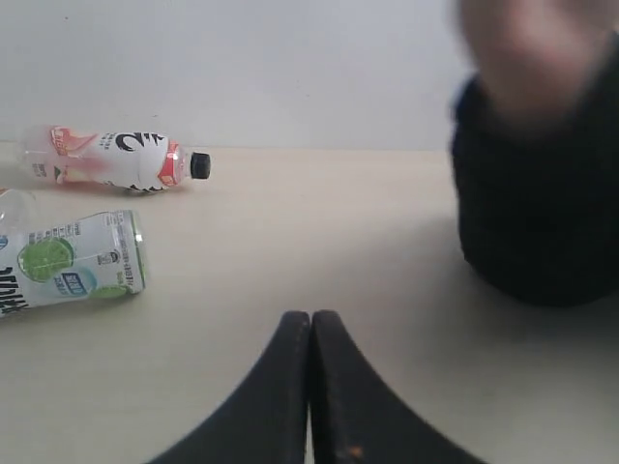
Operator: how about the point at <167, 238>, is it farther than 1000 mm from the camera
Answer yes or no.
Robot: No
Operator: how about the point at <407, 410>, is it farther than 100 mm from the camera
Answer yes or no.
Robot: No
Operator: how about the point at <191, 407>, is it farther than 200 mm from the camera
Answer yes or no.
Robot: Yes
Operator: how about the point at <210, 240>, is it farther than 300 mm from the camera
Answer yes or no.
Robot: Yes
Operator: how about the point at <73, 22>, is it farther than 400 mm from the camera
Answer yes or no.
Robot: Yes
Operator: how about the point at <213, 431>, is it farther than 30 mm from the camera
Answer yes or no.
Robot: Yes
